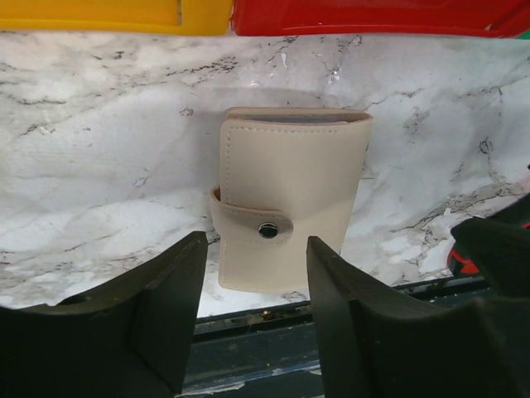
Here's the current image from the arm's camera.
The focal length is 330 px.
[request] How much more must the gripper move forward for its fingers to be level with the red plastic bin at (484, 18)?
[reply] About 5.0 centimetres.
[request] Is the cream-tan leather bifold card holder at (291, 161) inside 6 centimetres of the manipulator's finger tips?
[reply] yes
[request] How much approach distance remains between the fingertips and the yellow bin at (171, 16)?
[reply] The yellow bin at (171, 16) is 2.7 centimetres ahead.
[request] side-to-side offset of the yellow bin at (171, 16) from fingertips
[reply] About 2.3 centimetres to the left.
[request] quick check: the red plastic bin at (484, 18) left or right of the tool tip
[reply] Easy: right.
